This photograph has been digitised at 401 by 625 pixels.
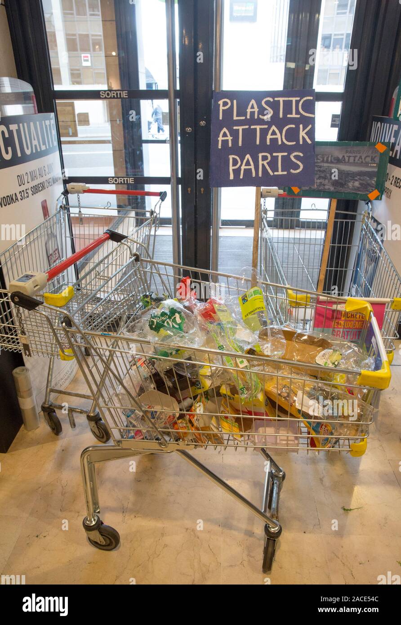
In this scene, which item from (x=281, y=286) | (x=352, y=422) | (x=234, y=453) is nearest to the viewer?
(x=352, y=422)

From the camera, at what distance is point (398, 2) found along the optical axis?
9.41ft

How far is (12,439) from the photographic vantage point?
2.70 m

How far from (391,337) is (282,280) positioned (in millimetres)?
697

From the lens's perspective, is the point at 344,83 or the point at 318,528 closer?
the point at 318,528

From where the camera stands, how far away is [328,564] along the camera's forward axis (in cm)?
203

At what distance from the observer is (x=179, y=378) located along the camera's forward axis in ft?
5.89

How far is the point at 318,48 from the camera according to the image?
10.2 feet

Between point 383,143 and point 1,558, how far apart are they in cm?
312

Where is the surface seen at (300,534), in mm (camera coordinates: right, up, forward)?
(479, -1068, 2158)

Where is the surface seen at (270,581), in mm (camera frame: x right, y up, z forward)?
(304, -1169, 1951)

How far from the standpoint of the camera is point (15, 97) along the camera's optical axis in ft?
8.97

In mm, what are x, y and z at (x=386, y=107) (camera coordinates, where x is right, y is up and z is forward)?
(1304, 1432, 3137)

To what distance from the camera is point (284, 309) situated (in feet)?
8.20

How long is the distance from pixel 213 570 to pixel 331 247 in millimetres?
2501

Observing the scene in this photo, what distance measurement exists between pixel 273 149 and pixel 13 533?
7.14 feet

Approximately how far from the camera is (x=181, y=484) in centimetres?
243

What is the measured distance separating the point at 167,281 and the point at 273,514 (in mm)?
2291

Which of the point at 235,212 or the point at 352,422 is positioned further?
the point at 235,212

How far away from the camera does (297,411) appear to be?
5.77 ft

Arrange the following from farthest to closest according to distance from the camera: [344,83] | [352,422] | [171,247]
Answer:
1. [171,247]
2. [344,83]
3. [352,422]
